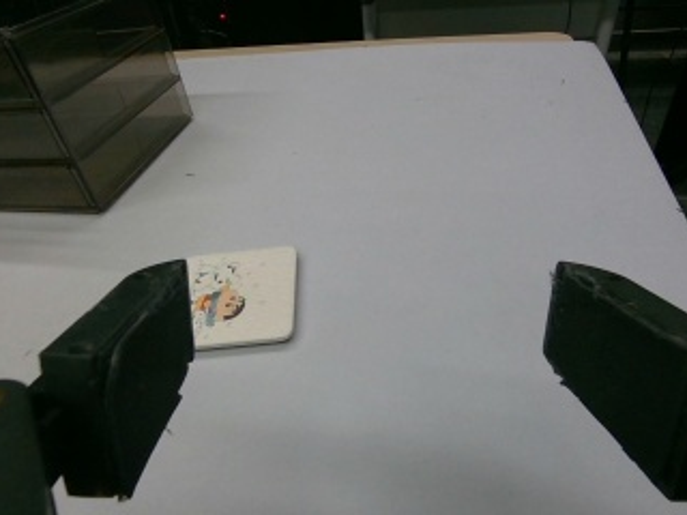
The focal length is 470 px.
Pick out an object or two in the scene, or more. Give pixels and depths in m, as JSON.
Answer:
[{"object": "drawer box", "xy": [24, 106], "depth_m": 0.237}, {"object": "small card", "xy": [243, 295], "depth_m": 0.206}]

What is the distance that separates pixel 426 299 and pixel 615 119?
0.670 feet

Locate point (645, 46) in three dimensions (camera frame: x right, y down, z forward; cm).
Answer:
(112.5, -79.0, 176.6)

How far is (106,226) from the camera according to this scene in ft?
0.88

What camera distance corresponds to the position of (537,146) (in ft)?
0.94

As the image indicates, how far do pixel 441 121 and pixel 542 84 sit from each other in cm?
9.4

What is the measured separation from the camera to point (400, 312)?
0.20m

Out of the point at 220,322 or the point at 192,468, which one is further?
the point at 220,322

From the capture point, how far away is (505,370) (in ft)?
0.56

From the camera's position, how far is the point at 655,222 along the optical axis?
8.89 inches

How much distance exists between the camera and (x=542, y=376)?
169 mm

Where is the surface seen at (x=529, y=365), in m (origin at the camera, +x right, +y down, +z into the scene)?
(0.068, 0.040, 0.172)

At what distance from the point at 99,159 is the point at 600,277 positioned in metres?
0.28

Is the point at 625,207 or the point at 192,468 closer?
the point at 192,468

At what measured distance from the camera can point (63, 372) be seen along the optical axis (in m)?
0.06

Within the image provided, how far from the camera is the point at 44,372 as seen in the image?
61mm

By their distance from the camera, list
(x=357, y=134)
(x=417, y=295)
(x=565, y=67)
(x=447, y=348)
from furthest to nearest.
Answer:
1. (x=565, y=67)
2. (x=357, y=134)
3. (x=417, y=295)
4. (x=447, y=348)

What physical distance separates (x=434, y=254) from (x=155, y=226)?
6.20 inches
